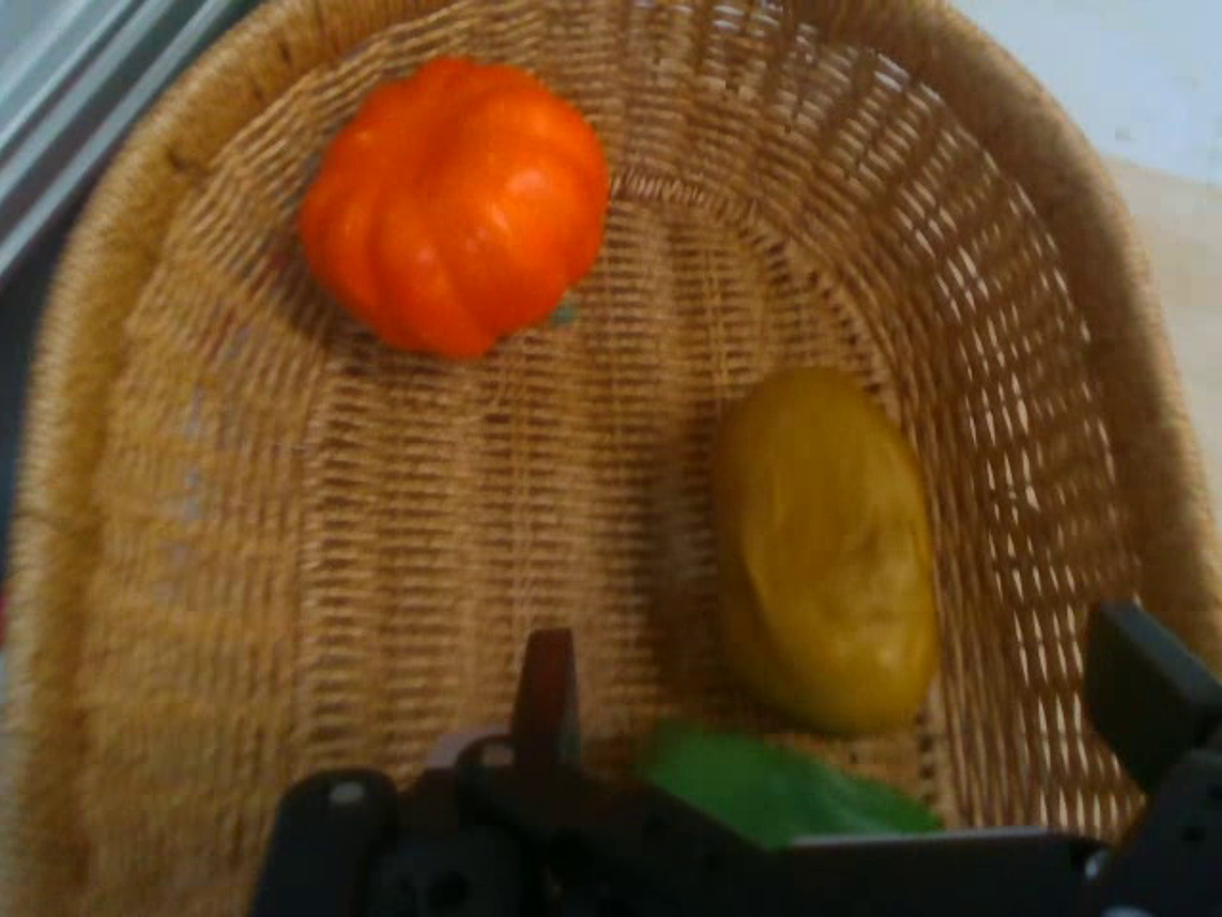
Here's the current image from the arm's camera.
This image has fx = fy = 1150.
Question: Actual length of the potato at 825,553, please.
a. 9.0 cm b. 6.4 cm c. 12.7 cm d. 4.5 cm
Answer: a

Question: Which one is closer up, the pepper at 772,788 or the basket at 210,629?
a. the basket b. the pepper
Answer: b

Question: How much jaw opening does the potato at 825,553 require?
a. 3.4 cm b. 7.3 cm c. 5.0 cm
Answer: c

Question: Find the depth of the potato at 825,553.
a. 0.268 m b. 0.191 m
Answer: a

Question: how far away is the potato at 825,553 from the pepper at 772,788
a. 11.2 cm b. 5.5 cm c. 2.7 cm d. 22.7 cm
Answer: b

